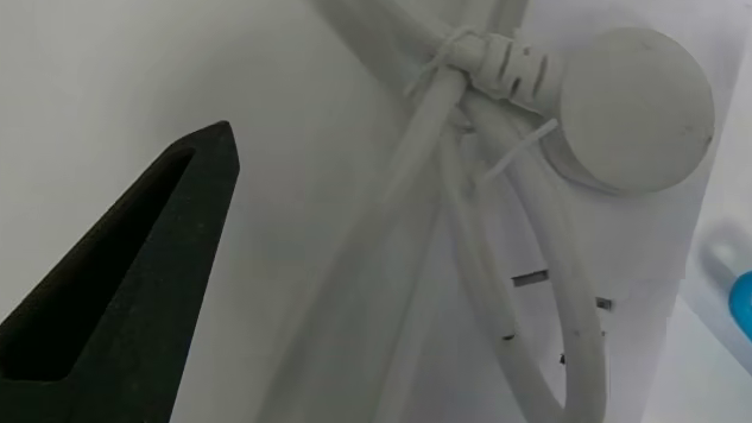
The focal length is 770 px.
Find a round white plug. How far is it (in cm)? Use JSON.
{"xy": [629, 143], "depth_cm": 15.0}
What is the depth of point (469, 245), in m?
0.155
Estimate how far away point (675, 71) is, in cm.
15.2
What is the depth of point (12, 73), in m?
0.174
